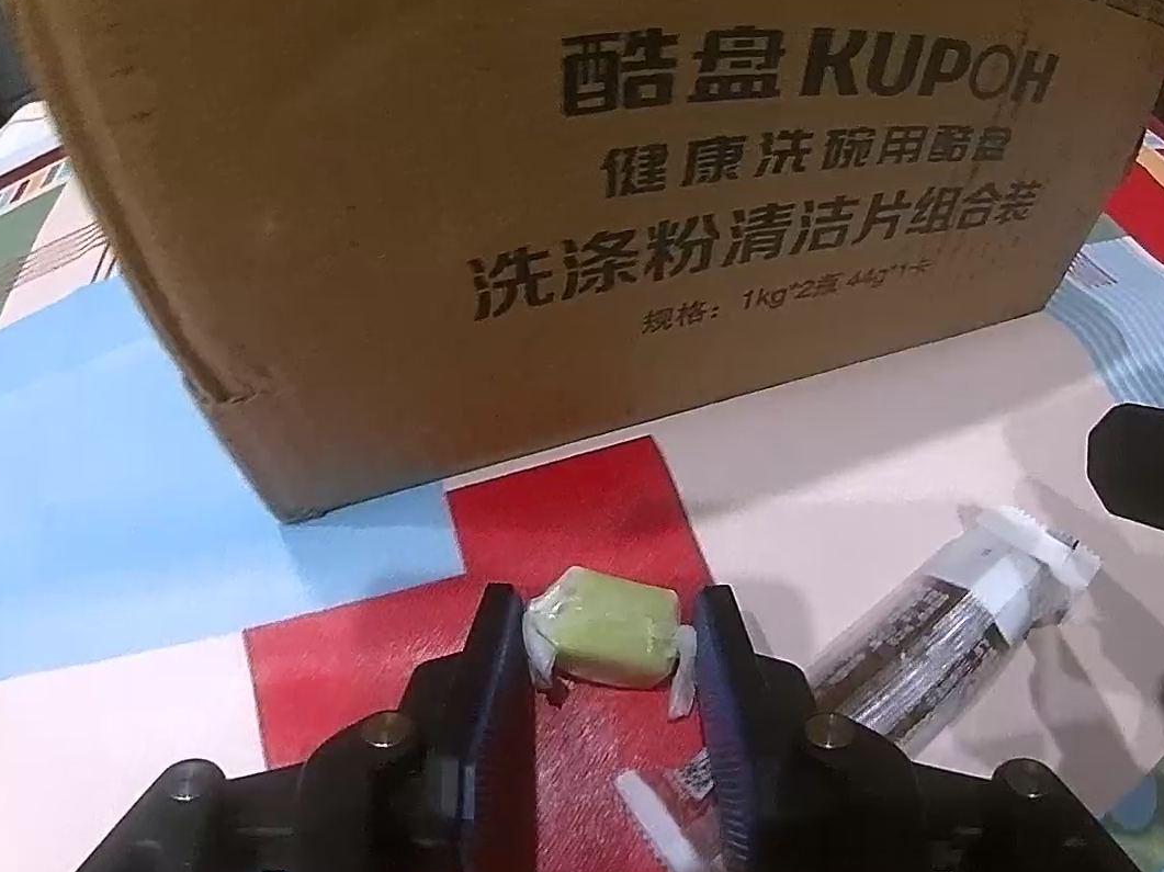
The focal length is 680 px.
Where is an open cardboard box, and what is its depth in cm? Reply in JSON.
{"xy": [569, 106], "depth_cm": 8.3}
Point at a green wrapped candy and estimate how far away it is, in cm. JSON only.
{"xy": [602, 633], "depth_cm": 11.3}
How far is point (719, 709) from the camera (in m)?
0.09
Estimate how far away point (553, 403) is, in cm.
13.4
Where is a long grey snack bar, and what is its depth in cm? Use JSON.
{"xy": [933, 622], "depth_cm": 11.0}
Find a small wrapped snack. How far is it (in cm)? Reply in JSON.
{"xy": [682, 830], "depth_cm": 9.4}
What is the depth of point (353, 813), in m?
0.06
